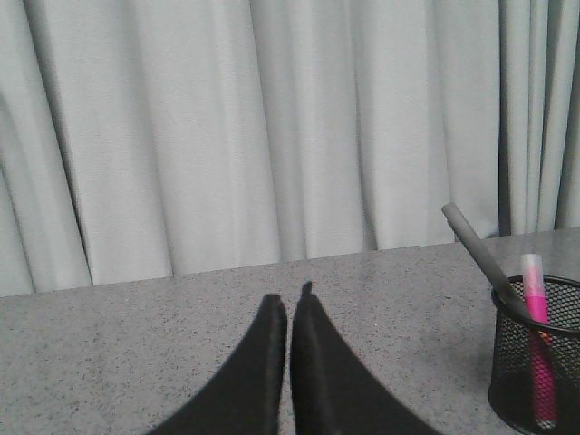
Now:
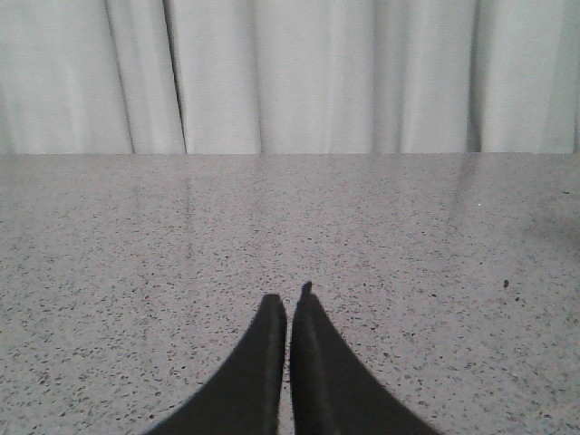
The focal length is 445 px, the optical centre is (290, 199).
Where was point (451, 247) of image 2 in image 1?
hidden
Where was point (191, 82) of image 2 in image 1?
[94, 217]
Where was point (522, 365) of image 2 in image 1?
out of view
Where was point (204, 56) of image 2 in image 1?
[105, 192]
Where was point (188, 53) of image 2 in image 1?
[88, 191]
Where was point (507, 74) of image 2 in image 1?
[390, 183]
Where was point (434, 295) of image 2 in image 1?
out of view
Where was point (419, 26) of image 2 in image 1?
[309, 151]
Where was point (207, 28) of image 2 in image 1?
[107, 166]
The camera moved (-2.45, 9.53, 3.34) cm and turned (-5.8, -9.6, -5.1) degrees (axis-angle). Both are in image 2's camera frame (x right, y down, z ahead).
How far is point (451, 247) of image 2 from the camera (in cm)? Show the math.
In image 1: hidden, so can't triangulate
Depth ≈ 36.4 cm
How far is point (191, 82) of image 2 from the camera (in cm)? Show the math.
In image 1: (94, 217)
Lens distortion: small
Without the rotation = (94, 217) rotated by (5.8, 9.6, 5.1) degrees = (178, 159)
Disparity in y = 159 − 82 = 77 px
Pixels from centre = 159 − 199 = -40 px
Depth = (focal length × move down − pixels from centre × move ahead) ÷ disparity = (445 × 9.53 − (-40) × 3.34) ÷ 77 = (4240.85 − (-133.6)) ÷ 77 = 4374.45 ÷ 77 = 56.8 cm
